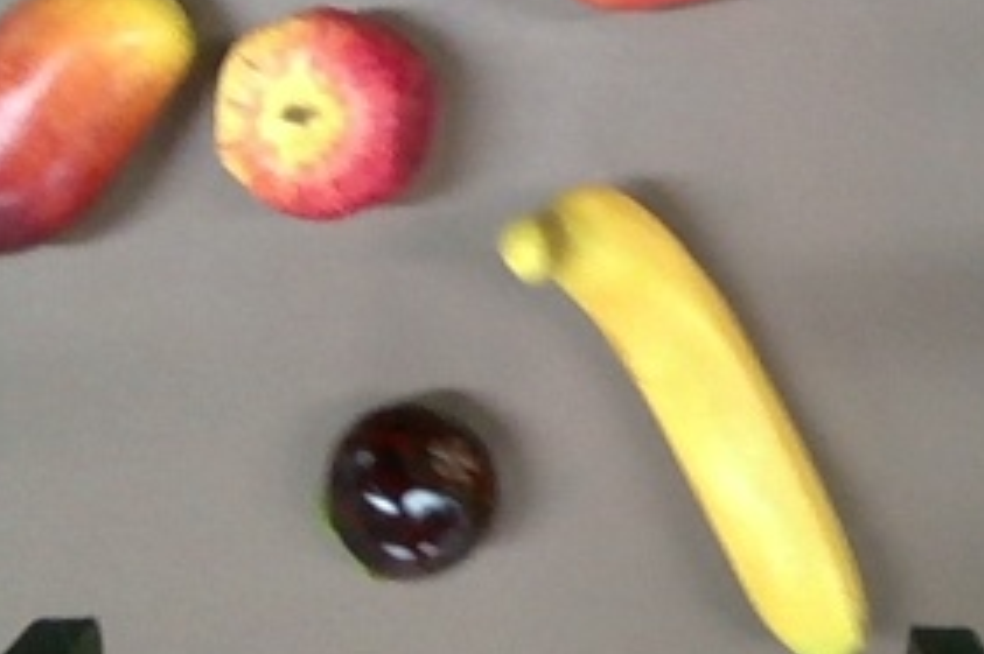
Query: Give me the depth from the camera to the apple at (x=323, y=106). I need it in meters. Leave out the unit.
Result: 0.425
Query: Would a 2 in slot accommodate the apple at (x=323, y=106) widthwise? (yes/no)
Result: No.
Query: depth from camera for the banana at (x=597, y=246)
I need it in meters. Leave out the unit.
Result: 0.424
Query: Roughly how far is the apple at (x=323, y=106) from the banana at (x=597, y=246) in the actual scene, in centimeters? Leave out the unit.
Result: 9.6
